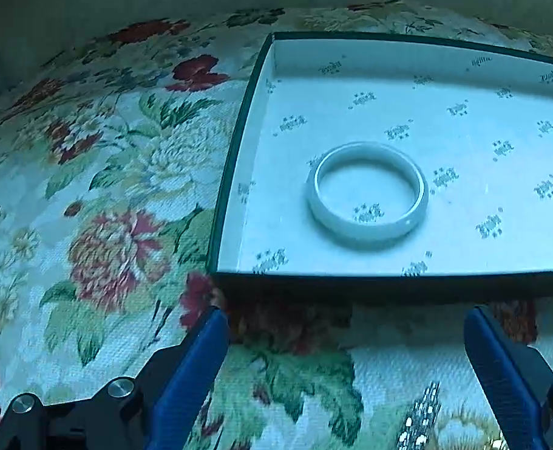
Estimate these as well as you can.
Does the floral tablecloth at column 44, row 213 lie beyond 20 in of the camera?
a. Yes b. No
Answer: b. No
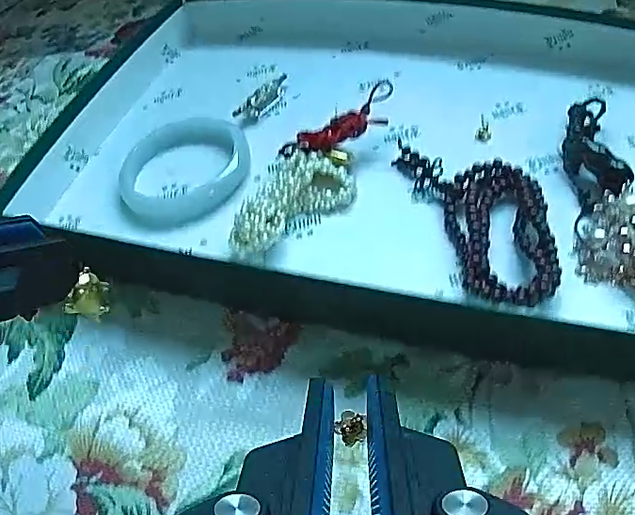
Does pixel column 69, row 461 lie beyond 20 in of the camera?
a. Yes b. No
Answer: b. No
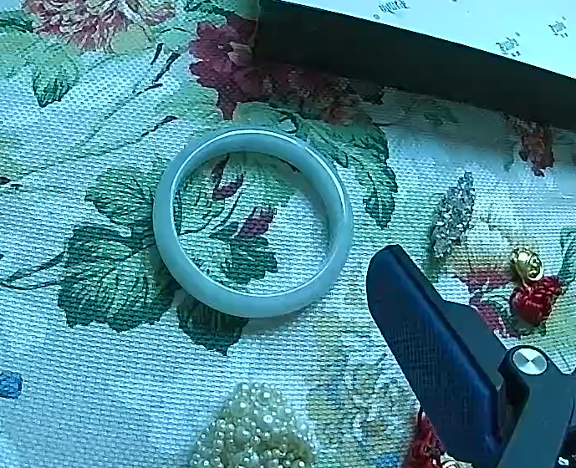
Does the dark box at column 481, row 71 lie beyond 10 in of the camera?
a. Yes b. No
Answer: b. No
